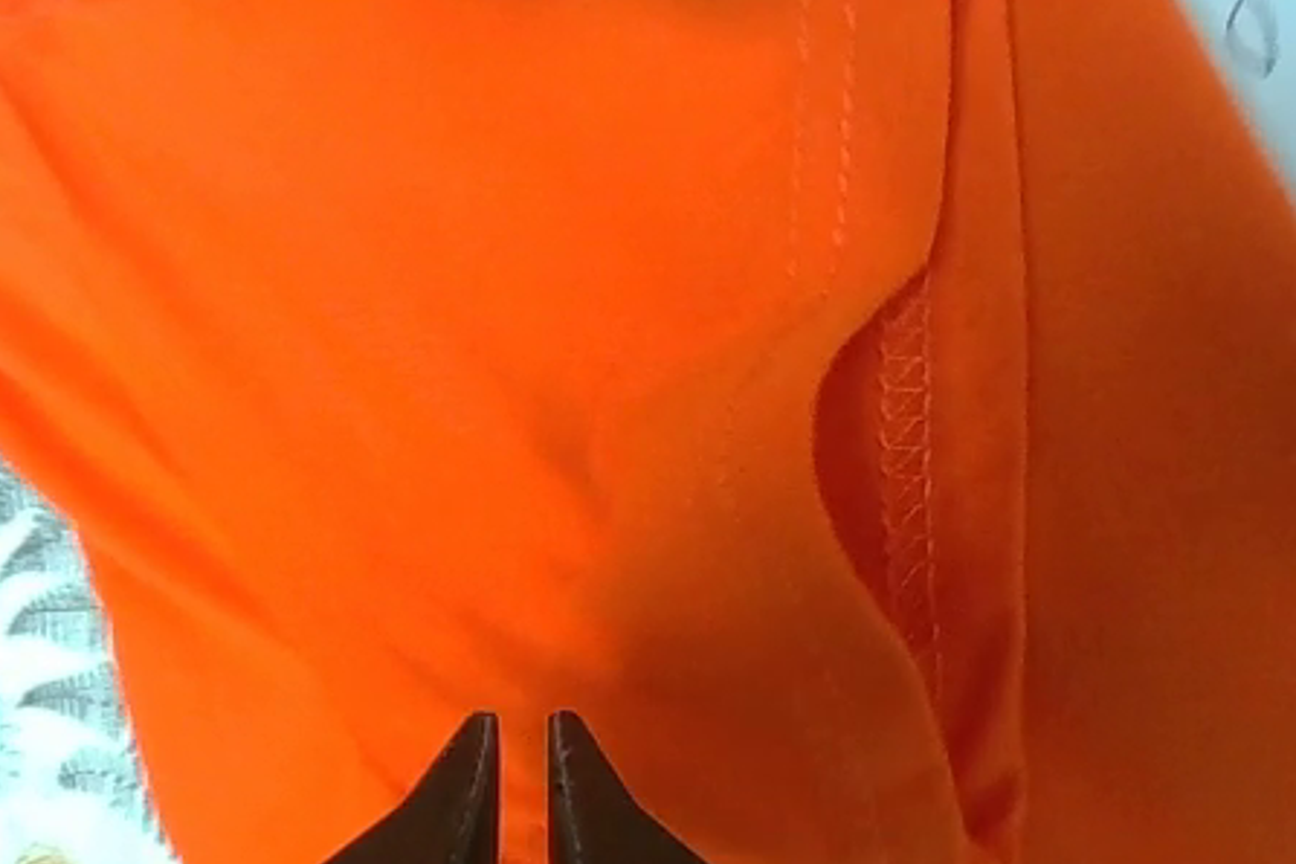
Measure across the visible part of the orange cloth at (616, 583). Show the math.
True size ≈ 21.1 cm
Edge pixels: (174, 837), (1286, 200)
Size in pixels = √((1286 − 174)² + (837 − 200)²) = 1282 px
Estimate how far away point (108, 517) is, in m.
0.23
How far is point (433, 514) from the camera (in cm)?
18.9
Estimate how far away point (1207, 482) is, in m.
0.13
